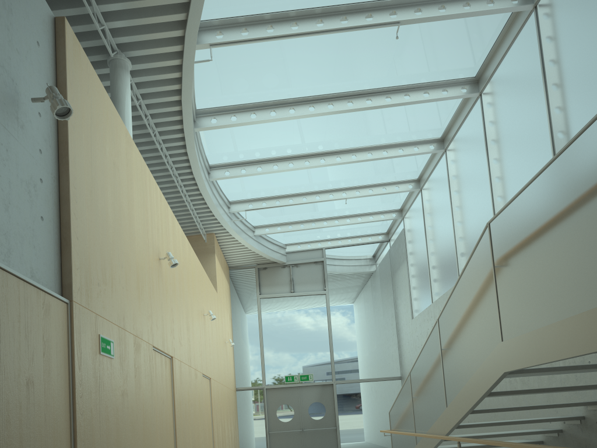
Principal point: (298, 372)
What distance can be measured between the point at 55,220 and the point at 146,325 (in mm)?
1871

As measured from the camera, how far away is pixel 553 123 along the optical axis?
5.81 meters

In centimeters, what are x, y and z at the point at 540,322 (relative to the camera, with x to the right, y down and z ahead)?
(166, -34, 340)

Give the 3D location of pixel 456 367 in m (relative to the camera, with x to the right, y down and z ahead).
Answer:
(1.63, -0.05, 5.09)

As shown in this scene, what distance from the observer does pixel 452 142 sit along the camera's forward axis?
29.6 feet

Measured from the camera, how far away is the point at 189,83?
6.04 meters

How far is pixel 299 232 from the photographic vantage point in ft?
44.4

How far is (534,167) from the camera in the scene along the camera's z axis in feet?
20.7

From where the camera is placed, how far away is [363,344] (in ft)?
46.6

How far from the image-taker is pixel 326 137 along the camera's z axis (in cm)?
880

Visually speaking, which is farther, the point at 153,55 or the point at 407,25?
the point at 407,25

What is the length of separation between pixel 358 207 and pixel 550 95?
665cm

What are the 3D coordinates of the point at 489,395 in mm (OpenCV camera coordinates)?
(1759, 216, 4563)

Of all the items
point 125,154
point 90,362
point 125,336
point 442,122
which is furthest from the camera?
point 442,122

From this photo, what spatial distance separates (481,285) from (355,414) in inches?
389

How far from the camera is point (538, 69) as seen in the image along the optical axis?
6040 millimetres

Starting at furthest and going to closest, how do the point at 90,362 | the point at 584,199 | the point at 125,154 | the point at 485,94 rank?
the point at 485,94, the point at 125,154, the point at 90,362, the point at 584,199

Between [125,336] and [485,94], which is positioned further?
[485,94]

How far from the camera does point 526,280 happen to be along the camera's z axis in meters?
3.54

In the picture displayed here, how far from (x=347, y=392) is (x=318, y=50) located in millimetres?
8992

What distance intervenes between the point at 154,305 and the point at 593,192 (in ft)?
13.9

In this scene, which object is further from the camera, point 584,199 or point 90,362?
point 90,362

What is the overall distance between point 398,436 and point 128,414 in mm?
4860
